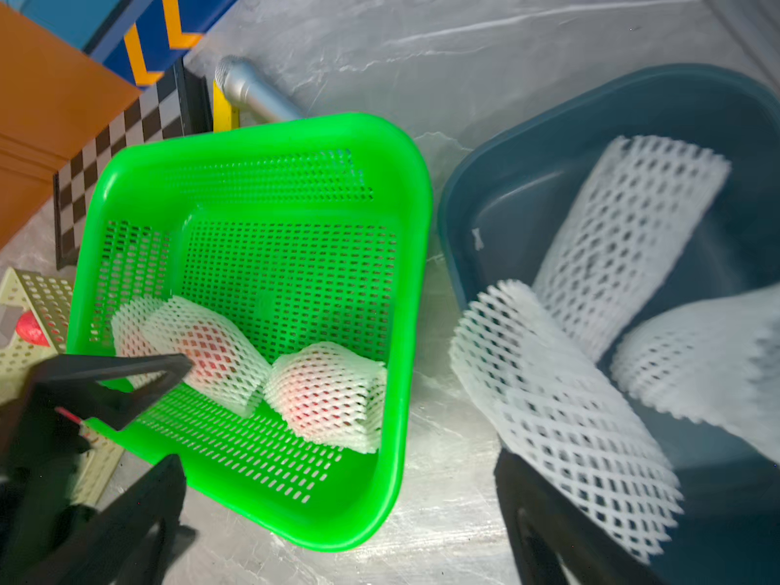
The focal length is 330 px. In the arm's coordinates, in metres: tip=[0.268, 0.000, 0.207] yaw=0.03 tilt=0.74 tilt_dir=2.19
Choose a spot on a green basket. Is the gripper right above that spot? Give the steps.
Green basket: at (271, 222)
Where the gripper would land: (451, 382)
Gap right in the image ≈ -0.184 m
Gap up in the image ≈ 0.150 m
Image right, in the arm's axes = (cos(yaw), sin(yaw)) = (cos(0.03), sin(0.03)) = (1.000, 0.030)
Image up, in the arm's axes = (-sin(yaw), cos(yaw)) = (-0.030, 1.000)
Move = gap right × image right + gap up × image up = -0.184 × (1.000, 0.030) + 0.150 × (-0.030, 1.000) = (-0.189, 0.144) m
New position = tip + move = (0.268, 0.000) + (-0.189, 0.144) = (0.079, 0.144) m
Length of the move = √((-0.189)² + 0.144²) = 0.238 m
Lined up (within 0.02 m)? 0.238 ≥ 0.02, so no
